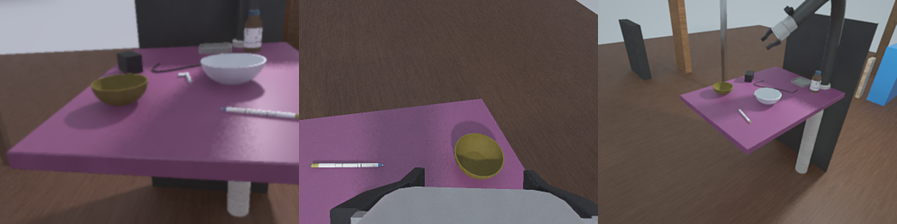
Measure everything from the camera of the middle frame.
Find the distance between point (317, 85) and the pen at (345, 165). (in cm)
132
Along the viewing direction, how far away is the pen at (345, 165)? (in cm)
42
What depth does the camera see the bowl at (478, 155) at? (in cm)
49
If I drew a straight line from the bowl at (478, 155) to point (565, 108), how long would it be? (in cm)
171
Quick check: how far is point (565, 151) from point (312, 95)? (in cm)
177
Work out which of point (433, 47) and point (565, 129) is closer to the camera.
point (565, 129)
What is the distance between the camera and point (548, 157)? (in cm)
145
